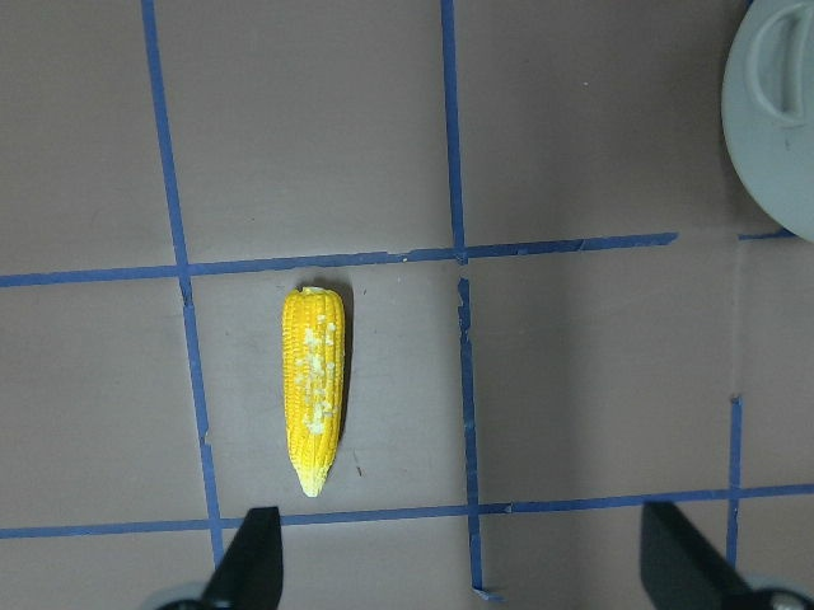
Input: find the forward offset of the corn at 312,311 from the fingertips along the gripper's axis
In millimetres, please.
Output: Approximately 311 millimetres.
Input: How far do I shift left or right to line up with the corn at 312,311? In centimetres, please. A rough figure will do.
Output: Maybe 9 centimetres to the left.
